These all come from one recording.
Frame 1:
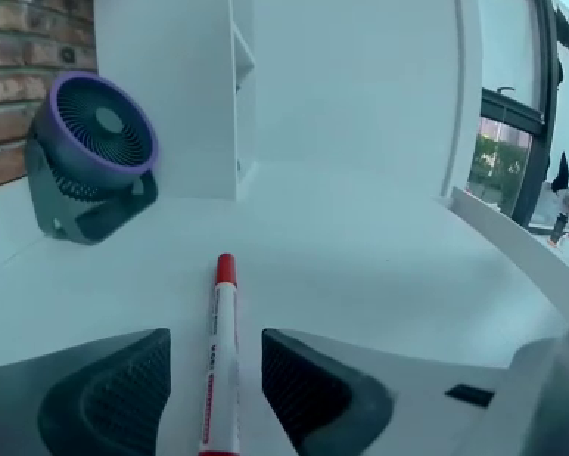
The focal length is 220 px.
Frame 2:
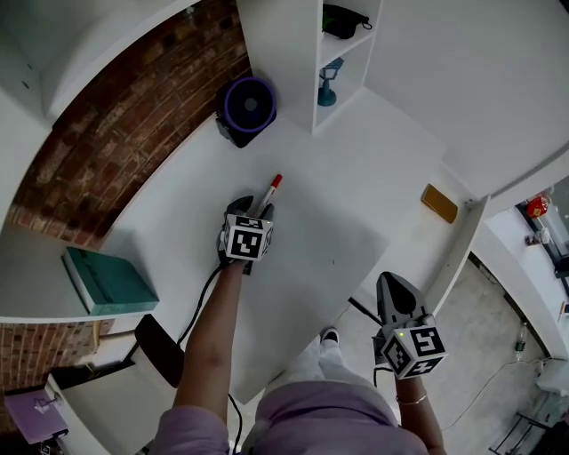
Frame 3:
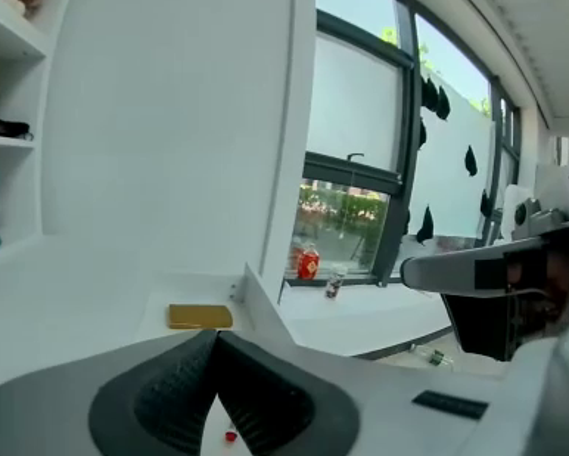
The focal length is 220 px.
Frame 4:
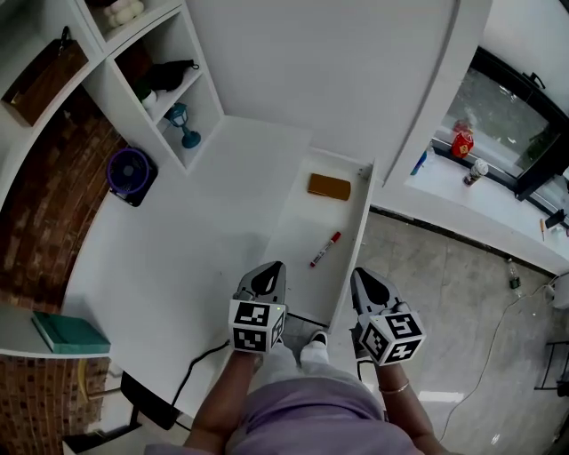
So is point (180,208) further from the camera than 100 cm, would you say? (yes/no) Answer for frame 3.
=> no
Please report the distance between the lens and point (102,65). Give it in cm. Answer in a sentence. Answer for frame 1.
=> Point (102,65) sits about 21.5 cm away.
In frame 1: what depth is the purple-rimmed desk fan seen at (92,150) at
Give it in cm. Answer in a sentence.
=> It's roughly 15.5 cm from the lens.
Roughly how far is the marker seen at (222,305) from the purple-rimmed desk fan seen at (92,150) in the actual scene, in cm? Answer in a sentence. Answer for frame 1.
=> I'd say 19.4 cm.
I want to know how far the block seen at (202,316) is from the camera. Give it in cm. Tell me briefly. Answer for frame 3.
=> 46.8 cm from the camera.
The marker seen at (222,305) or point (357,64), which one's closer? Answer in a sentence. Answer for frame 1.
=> It's the marker seen at (222,305).
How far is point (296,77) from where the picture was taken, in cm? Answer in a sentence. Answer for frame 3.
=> Its depth is about 72.1 cm.
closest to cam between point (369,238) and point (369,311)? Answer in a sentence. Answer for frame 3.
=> That would be point (369,311).
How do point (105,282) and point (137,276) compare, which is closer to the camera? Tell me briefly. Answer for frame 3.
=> Looks like point (105,282).
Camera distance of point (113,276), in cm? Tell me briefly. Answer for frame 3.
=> Around 33.6 cm.
